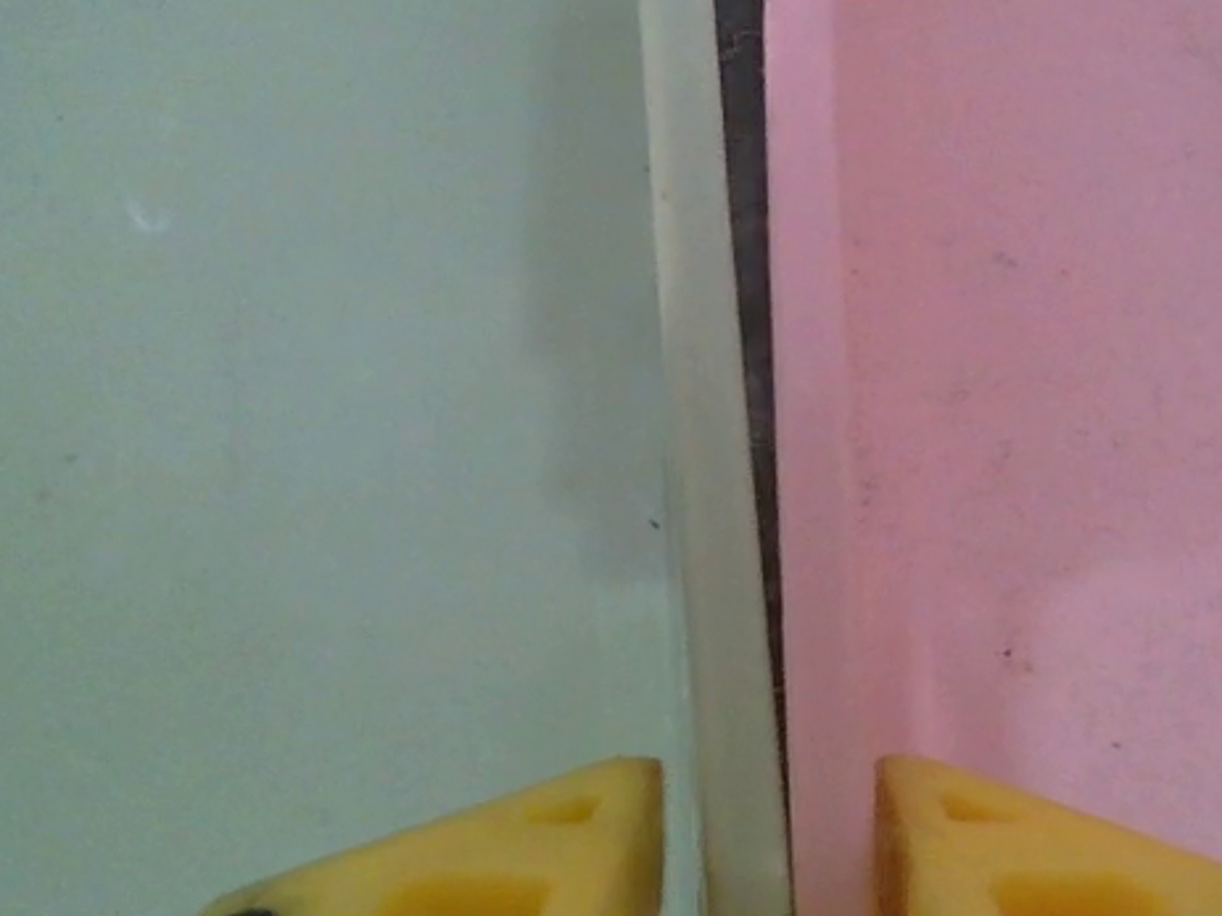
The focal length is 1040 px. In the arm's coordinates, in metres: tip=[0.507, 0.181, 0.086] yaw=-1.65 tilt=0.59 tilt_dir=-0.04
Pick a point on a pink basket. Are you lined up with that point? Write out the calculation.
Pink basket: pixel (1181, 320)
Where the gripper would land: (772, 804)
Gap right in the picture ≈ 0.063 m
Gap up in the picture ≈ 0.059 m
Picture right, in the arm's axes = (cos(yaw), sin(yaw)) = (cos(-1.65), sin(-1.65)) = (-0.079, -0.997)
Picture up, in the arm's axes = (-sin(yaw), cos(yaw)) = (0.997, -0.079)
Move = gap right · picture right + gap up · picture up = 0.063 · (-0.079, -0.997) + 0.059 · (0.997, -0.079) = (0.054, -0.067) m
Target = tip + move = (0.507, 0.181) + (0.054, -0.067) = (0.561, 0.114) m
Length of the move = √(0.054² + (-0.067)²) = 0.086 m
Lined up (within 0.02 m)? 0.086 ≥ 0.02, so no
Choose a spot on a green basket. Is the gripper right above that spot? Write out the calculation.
Green basket: pixel (708, 320)
Where the gripper would land: (772, 804)
Gap right in the picture ≈ -0.004 m
Gap up in the picture ≈ 0.040 m
Picture right, in the arm's axes = (cos(yaw), sin(yaw)) = (cos(-1.65), sin(-1.65)) = (-0.079, -0.997)
Picture up, in the arm's axes = (-sin(yaw), cos(yaw)) = (0.997, -0.079)
Move = gap right · picture right + gap up · picture up = -0.004 · (-0.079, -0.997) + 0.040 · (0.997, -0.079) = (0.040, 0.001) m
Target = tip + move = (0.507, 0.181) + (0.040, 0.001) = (0.547, 0.182) m
Length of the move = √(0.040² + 0.001²) = 0.040 m
Lined up (within 0.02 m)? 0.040 ≥ 0.02, so no
